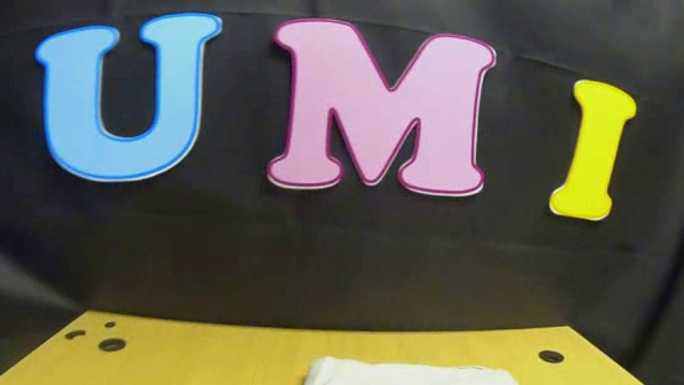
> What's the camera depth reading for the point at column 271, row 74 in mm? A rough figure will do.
558
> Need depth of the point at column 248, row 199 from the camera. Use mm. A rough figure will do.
607
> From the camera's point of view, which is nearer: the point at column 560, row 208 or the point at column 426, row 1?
point at column 426, row 1
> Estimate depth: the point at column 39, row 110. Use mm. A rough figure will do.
519
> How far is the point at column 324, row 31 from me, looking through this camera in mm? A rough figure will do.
544
